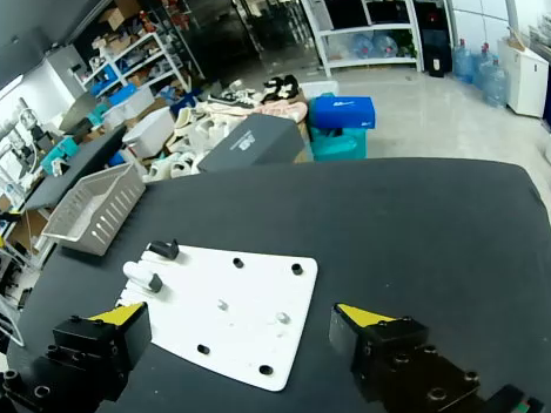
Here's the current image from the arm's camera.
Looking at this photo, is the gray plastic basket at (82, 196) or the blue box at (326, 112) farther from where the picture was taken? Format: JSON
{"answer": "blue box"}
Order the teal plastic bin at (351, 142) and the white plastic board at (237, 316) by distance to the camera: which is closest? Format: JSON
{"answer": "white plastic board"}
